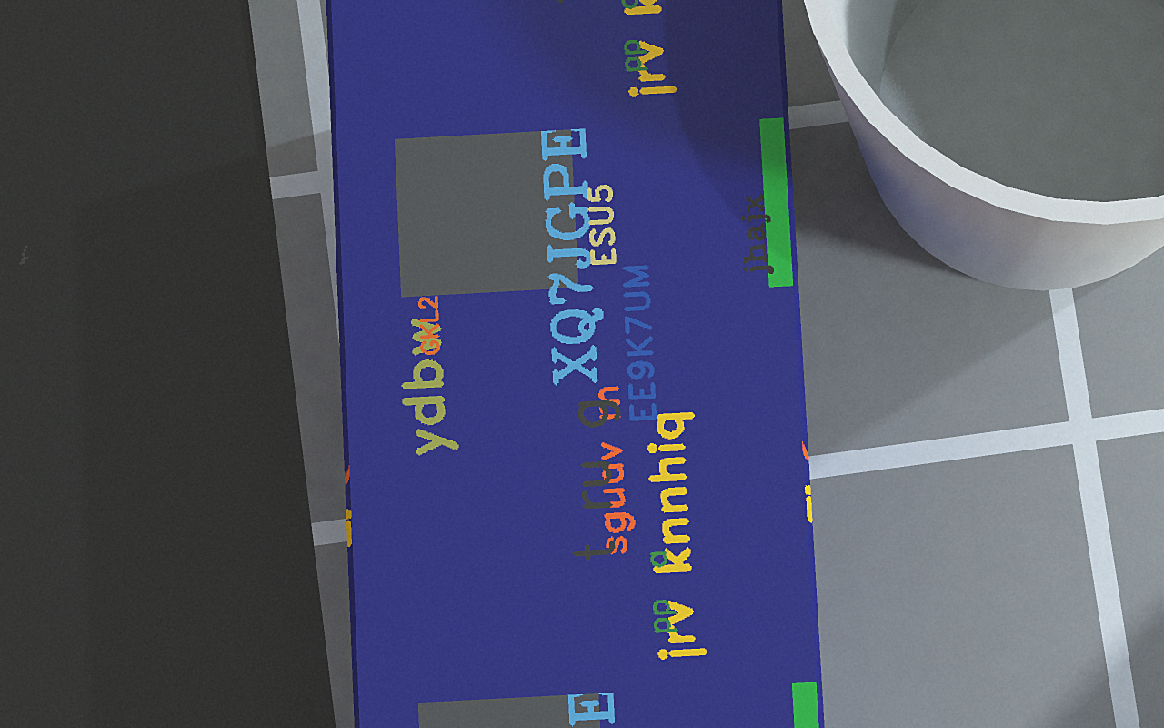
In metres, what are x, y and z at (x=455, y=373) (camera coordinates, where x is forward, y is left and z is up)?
(0.594, 0.018, -0.001)

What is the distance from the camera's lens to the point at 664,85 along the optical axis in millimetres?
600

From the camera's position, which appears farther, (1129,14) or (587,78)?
(1129,14)

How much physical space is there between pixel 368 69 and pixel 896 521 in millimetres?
121

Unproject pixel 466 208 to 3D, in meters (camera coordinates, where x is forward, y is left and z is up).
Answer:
(0.598, 0.016, 0.022)

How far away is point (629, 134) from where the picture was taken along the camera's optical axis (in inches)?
23.60

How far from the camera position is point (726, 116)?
23.60 inches

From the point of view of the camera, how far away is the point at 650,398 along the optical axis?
0.593m

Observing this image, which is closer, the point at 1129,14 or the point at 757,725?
the point at 757,725

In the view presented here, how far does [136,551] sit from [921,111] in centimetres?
14.2

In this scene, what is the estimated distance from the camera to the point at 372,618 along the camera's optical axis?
589 millimetres

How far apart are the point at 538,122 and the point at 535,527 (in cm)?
5.8

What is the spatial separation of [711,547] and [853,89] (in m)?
0.068

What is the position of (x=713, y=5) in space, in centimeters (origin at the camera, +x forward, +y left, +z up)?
(60.2, -1.9, 5.1)

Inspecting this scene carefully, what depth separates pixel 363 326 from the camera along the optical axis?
0.596 meters

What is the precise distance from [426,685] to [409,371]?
0.044m

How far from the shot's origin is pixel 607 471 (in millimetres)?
591

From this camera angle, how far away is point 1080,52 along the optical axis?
67.4 cm

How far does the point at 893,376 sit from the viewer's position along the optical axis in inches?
26.36

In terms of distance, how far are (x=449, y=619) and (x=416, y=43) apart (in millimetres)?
82
